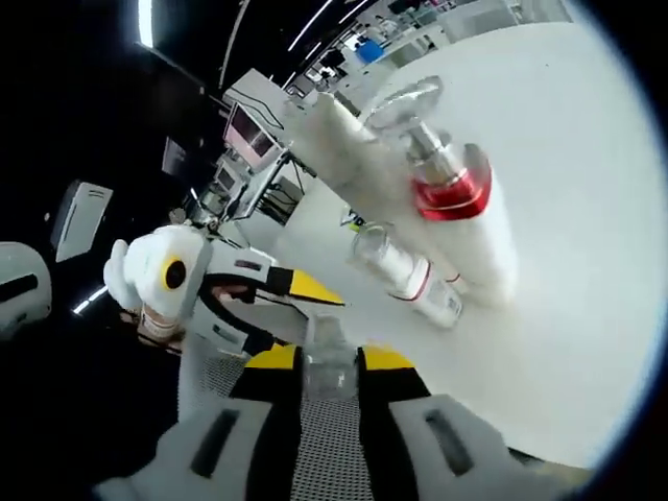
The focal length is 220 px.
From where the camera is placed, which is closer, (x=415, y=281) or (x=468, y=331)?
(x=415, y=281)

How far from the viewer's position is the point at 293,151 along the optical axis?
0.392ft

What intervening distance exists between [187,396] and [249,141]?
2.584 feet

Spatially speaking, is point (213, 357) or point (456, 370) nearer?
point (456, 370)

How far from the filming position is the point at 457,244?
9.7cm

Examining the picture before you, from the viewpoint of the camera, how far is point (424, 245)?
4.73 inches

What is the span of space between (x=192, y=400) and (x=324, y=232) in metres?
0.364

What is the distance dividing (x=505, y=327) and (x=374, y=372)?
5.00 inches

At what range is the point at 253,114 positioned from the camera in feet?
1.827

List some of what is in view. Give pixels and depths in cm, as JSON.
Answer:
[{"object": "bottles", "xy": [438, 188], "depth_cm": 8.0}]

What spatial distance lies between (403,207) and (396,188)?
0.012 m

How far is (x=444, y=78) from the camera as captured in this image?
403 mm

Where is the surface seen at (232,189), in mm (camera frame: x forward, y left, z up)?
(1574, 790, 478)

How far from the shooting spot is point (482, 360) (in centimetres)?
12.5

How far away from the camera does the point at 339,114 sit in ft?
0.250

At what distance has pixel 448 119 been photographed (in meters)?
0.310

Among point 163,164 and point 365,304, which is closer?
point 365,304

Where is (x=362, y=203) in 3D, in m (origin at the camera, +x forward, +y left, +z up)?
(0.123, -0.018, 0.027)
